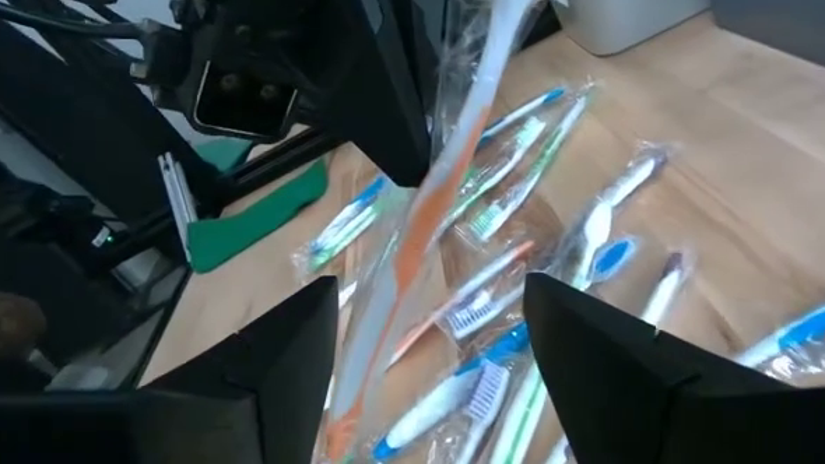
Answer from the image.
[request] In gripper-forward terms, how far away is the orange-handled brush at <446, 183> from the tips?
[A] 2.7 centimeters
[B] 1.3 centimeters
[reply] [B] 1.3 centimeters
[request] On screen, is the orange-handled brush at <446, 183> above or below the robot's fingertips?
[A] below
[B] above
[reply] [B] above
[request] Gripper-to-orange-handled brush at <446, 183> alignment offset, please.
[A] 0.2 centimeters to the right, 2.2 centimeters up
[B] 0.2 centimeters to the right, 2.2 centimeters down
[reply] [A] 0.2 centimeters to the right, 2.2 centimeters up
